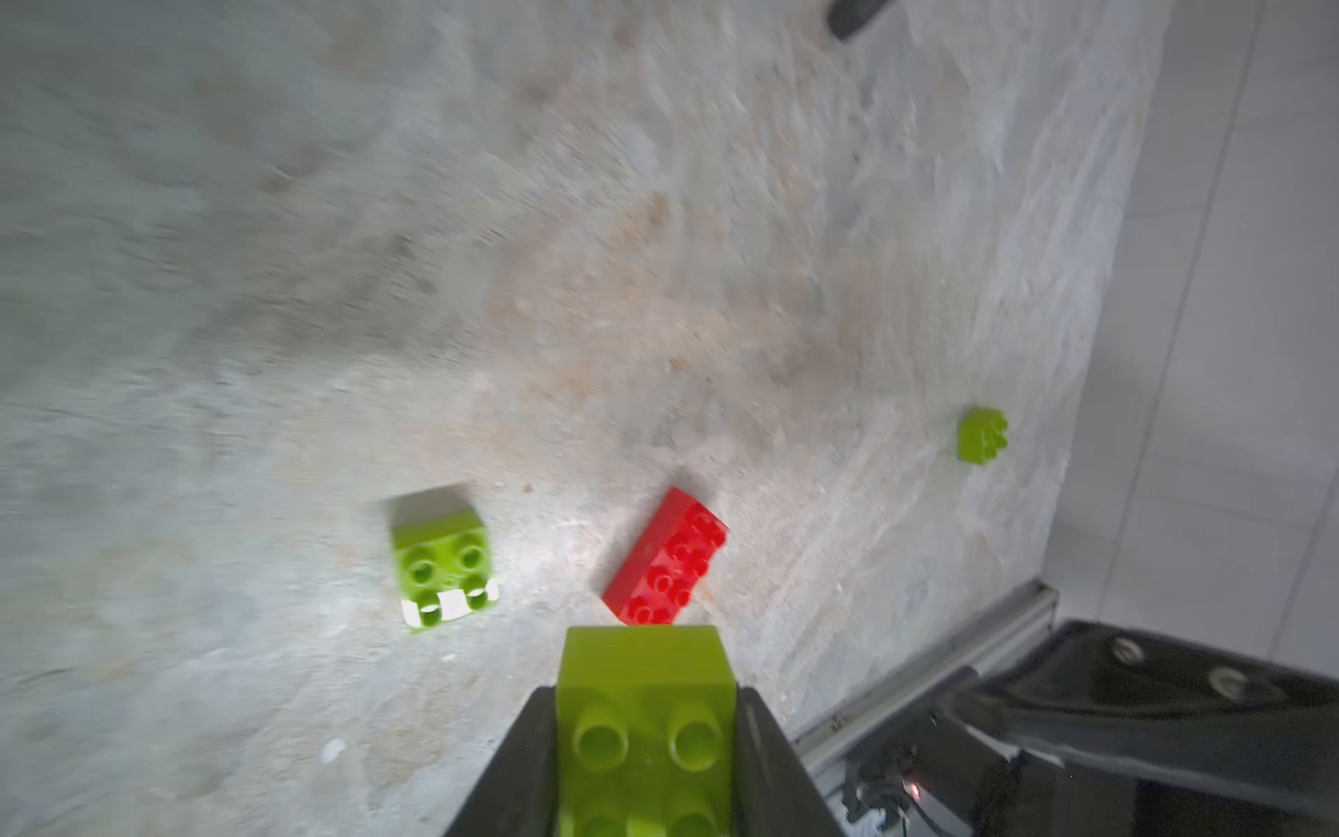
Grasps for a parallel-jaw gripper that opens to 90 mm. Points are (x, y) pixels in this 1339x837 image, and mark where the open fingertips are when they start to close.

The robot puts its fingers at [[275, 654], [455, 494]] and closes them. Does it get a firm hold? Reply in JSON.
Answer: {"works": false, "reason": "slips"}

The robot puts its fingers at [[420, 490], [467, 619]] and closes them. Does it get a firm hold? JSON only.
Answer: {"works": true}

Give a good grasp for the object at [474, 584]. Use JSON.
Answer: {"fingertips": [[361, 584], [511, 541]]}

